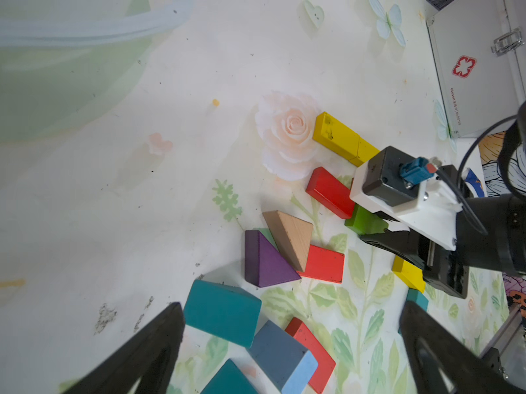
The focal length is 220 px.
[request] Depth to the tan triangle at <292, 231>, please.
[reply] Its depth is about 19.5 centimeters.
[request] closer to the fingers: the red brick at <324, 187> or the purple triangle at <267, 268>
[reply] The purple triangle is the nearer one.
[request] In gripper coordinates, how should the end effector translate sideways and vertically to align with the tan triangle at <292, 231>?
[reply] Move 0.3 centimeters left and 3.0 centimeters down.
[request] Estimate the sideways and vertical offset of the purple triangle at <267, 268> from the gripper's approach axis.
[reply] Shift 2.2 centimeters left and 4.4 centimeters down.
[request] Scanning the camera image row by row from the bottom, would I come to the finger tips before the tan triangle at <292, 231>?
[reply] Yes.
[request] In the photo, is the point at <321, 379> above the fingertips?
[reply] No.
